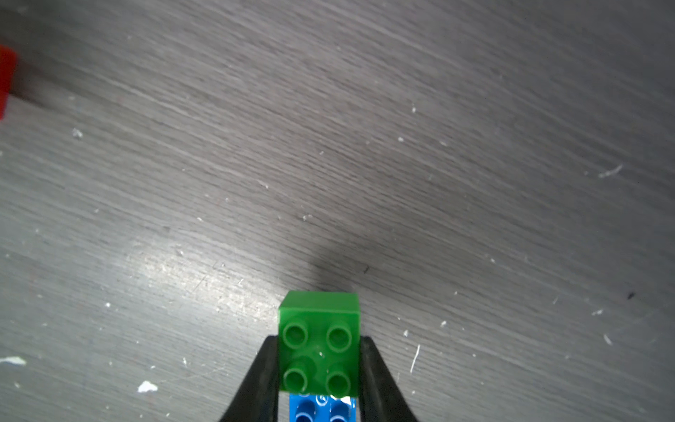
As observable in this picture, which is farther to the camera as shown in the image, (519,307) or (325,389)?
(519,307)

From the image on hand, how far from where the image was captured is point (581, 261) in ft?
0.434

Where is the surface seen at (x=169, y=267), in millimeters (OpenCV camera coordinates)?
(-88, 28, 121)

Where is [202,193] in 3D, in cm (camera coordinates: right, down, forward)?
(-6.8, -0.8, 11.6)

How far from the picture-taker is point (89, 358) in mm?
125

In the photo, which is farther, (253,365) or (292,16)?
(292,16)

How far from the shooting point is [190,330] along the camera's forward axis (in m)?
0.126

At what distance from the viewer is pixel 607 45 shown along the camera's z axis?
11.8cm

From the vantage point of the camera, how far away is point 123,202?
11.5 cm

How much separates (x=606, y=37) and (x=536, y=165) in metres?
0.061

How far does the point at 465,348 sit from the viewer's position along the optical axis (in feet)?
0.445

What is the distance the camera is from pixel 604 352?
0.459 ft

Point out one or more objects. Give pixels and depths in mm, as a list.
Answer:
- green brick (318, 340): 88 mm
- blue brick (320, 408): 94 mm

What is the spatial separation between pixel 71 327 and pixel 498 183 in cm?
23.7

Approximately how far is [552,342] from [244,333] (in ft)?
0.563

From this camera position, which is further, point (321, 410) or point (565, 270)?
point (565, 270)

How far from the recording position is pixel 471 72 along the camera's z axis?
0.116m

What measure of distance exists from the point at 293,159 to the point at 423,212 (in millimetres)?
71
